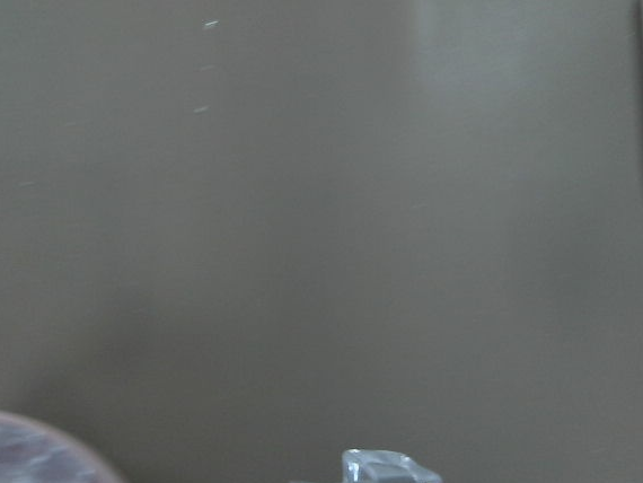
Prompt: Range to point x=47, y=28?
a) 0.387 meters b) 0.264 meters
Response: a) 0.387 meters

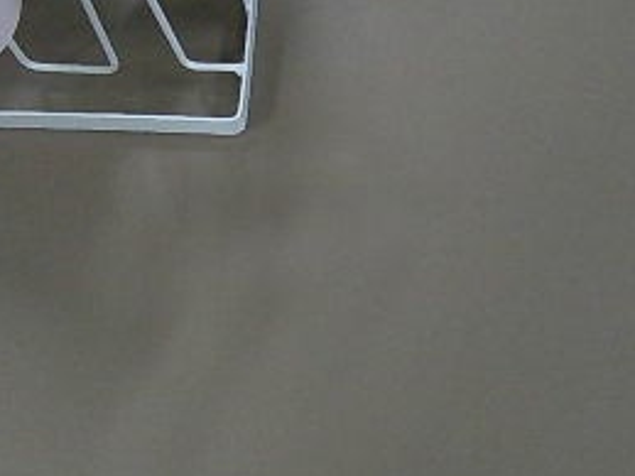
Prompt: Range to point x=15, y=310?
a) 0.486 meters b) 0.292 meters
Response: a) 0.486 meters

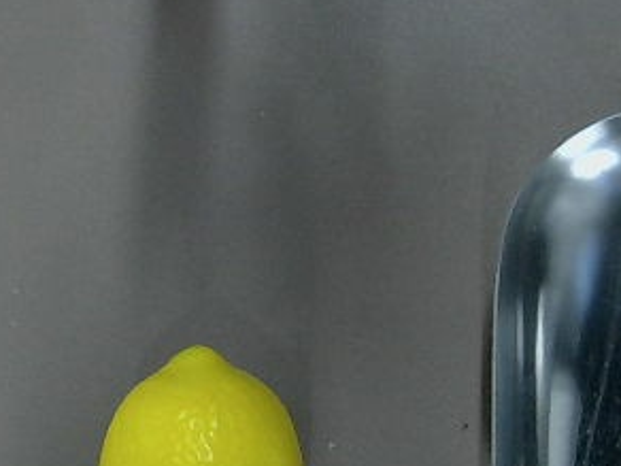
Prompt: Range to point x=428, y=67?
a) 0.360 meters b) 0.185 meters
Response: a) 0.360 meters

